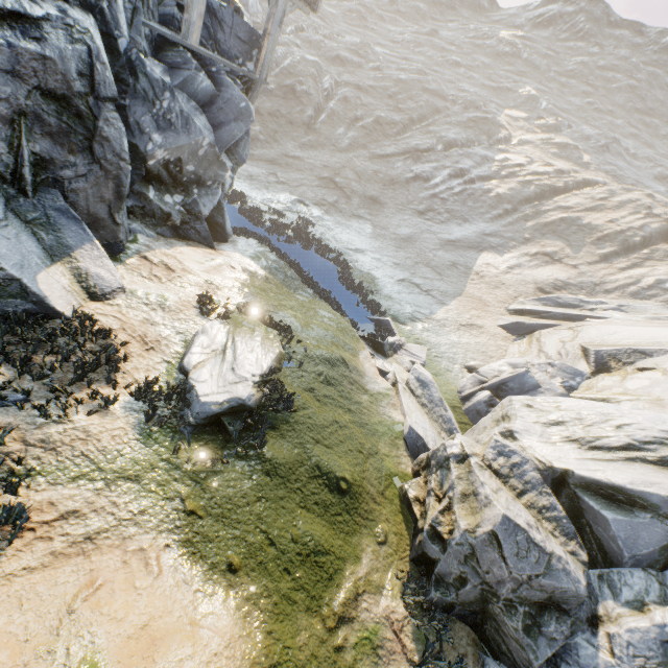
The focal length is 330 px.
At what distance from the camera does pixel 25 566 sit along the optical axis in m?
3.79

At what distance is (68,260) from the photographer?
6660mm

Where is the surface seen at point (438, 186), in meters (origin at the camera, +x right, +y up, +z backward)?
(9.89, 13.93, -31.50)

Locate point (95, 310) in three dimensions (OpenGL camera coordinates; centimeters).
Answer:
(-476, 47, -666)

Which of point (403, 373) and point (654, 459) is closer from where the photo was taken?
point (654, 459)

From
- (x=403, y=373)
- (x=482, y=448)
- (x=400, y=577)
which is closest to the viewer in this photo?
(x=400, y=577)

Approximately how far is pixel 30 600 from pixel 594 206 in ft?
139

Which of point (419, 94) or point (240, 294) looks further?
point (419, 94)

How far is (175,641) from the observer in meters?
3.97

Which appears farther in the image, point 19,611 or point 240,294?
point 240,294

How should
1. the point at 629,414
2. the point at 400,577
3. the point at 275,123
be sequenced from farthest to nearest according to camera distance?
1. the point at 275,123
2. the point at 629,414
3. the point at 400,577

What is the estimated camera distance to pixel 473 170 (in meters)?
34.1

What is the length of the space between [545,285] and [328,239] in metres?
15.9

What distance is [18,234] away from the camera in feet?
18.9

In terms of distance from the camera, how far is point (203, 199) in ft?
40.7

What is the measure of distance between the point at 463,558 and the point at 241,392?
5320 millimetres

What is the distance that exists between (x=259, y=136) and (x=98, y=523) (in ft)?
103

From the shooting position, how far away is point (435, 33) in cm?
6319

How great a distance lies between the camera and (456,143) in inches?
1474

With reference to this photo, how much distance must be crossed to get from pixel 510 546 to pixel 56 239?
10.1 m

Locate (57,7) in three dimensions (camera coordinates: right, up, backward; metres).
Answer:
(-5.06, 5.97, -6.12)

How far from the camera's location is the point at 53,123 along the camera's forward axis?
6.23 meters

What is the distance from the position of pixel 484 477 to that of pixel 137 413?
22.9 feet
